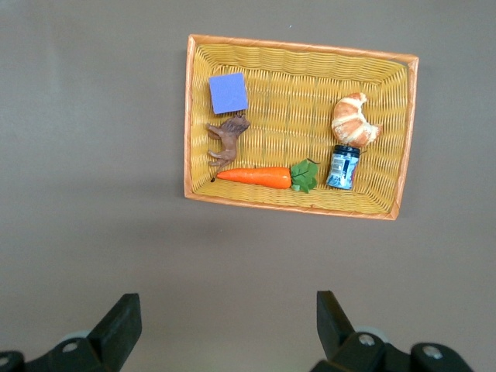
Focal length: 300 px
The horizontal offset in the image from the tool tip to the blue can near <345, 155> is 18.8 centimeters to the right.
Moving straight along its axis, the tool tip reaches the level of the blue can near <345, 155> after 39.0 centimeters.
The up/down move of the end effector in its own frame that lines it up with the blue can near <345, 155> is 7.3 centimeters up.
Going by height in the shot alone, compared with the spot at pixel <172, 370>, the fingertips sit higher.
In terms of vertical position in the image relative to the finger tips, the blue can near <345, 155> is further up.
